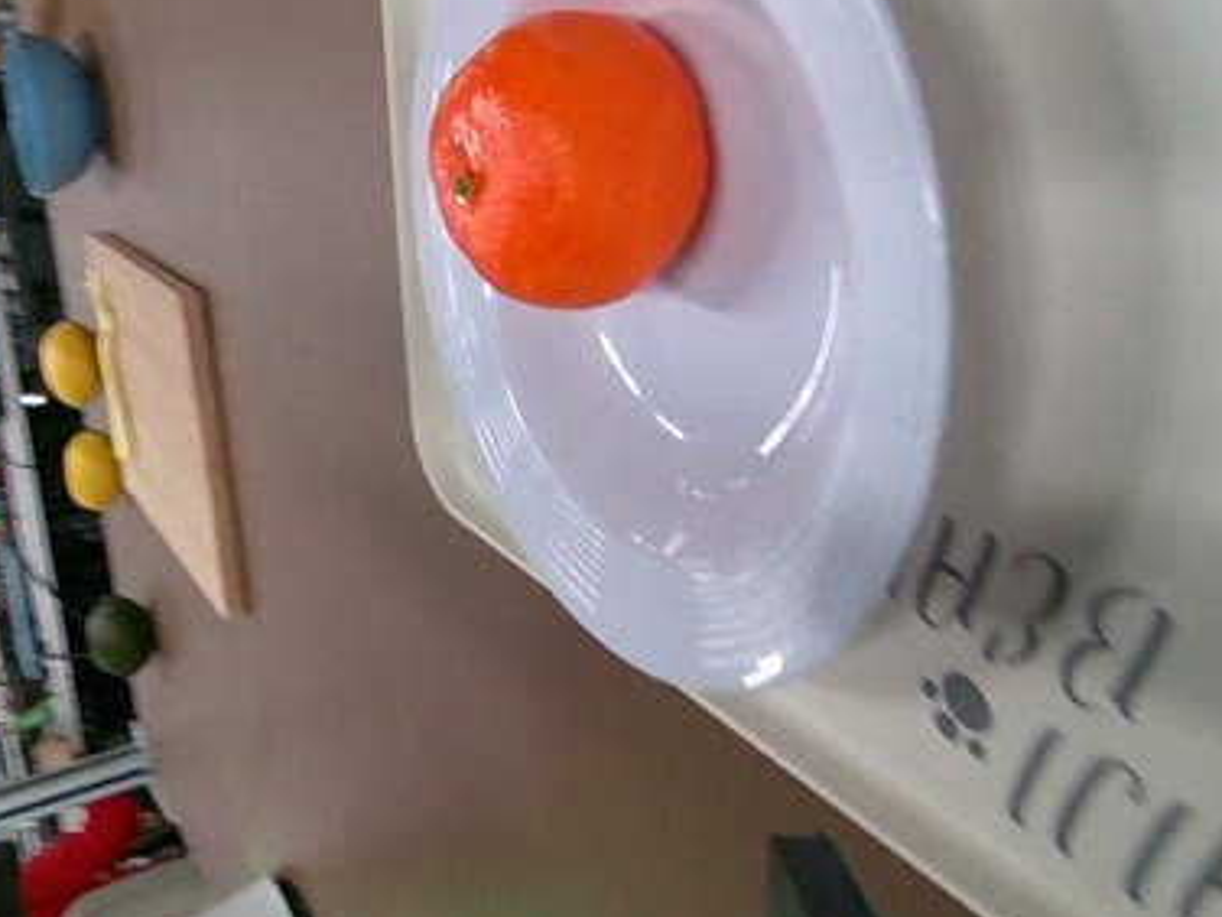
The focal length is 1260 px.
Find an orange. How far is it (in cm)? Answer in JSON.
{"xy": [573, 144], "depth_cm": 29.6}
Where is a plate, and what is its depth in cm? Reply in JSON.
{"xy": [710, 447], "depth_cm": 35.6}
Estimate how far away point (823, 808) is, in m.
0.344
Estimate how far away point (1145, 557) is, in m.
0.237
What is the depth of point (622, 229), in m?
0.304
